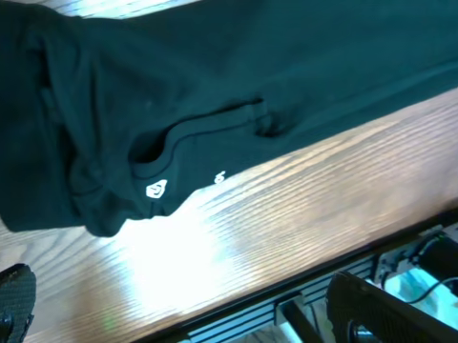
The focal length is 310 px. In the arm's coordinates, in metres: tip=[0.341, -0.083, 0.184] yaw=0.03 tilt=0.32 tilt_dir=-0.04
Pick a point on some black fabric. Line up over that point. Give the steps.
Black fabric: at (121, 110)
Going straight down, the gripper lands at: (110, 115)
Error right in the picture ≈ 0.009 m
Error up in the picture ≈ 0.003 m
Picture right, in the arm's axes = (cos(yaw), sin(yaw)) = (cos(0.03), sin(0.03)) = (1.000, 0.030)
Picture up, in the arm's axes = (-sin(yaw), cos(yaw)) = (-0.030, 1.000)
Move = error right · picture right + error up · picture up = 0.009 · (1.000, 0.030) + 0.003 · (-0.030, 1.000) = (0.009, 0.003) m
New position = tip + move = (0.341, -0.083) + (0.009, 0.003) = (0.350, -0.080) m
Distance to move = √(0.009² + 0.003²) = 0.009 m
Lined up already (within 0.02 m)? 0.009 < 0.02, so yes
